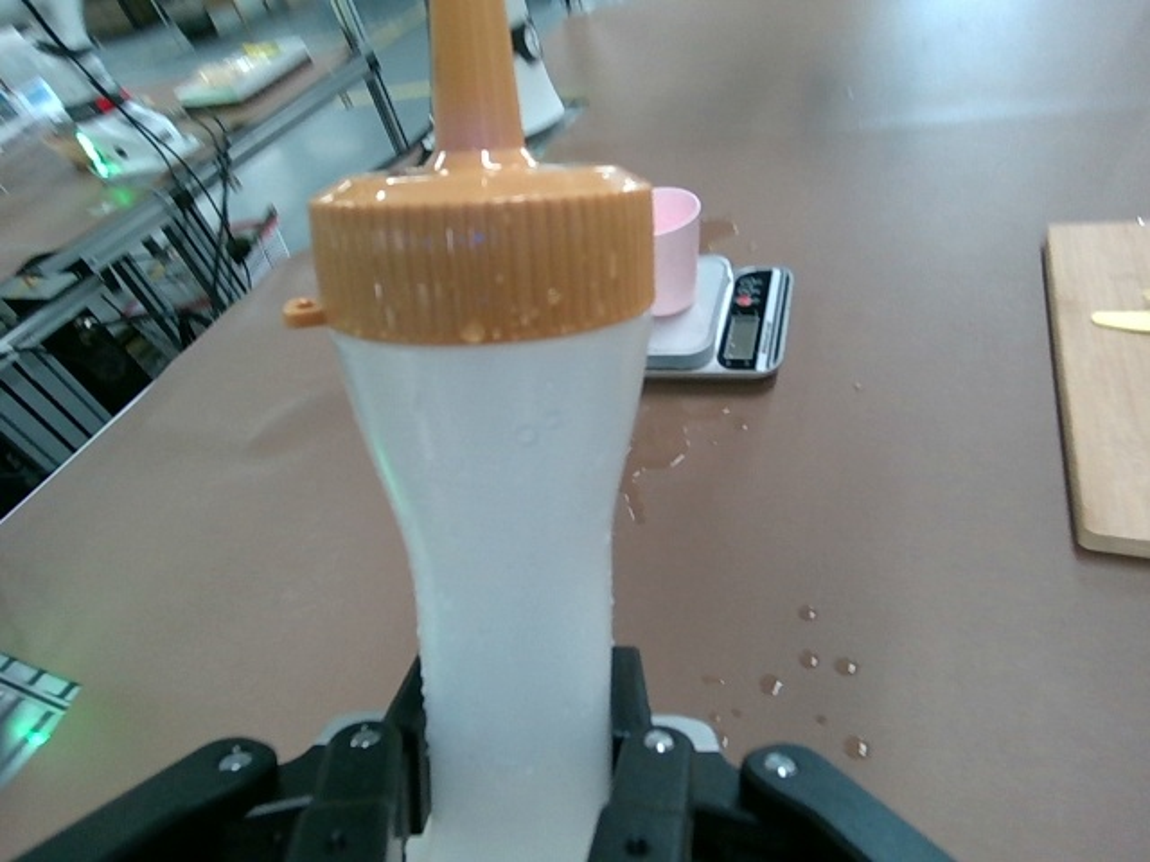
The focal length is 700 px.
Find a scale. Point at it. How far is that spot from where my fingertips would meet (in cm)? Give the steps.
Where the fingertips would meet: pixel (533, 687), depth ≈ 16.4 cm
Scale: pixel (728, 336), depth ≈ 57.2 cm
Forward = object depth - fingertip depth = 57.2 - 16.4 = 40.8 cm
Right of the fingertips ≈ 13.3 cm
Down from the fingertips ≈ -14.0 cm
Distance = √(forward² + right² + down²) = √(40.8² + 13.3² + (-14.0)²) = 45.1 cm
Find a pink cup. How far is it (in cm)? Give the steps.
Position in the image: (676, 207)
Edge pixels: (674, 313), (676, 189)
Span in pixels = √((676 - 674)² + (313 - 189)²) = 124 px
True span ≈ 9.8 cm
Depth = focal length · true span / span in pixels = 700 · 9.8 / 124 = 55.3 cm
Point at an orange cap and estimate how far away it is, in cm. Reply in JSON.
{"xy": [486, 246], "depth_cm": 8.6}
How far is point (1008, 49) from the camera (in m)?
0.882
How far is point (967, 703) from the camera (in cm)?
35.1
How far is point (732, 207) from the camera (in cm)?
76.4
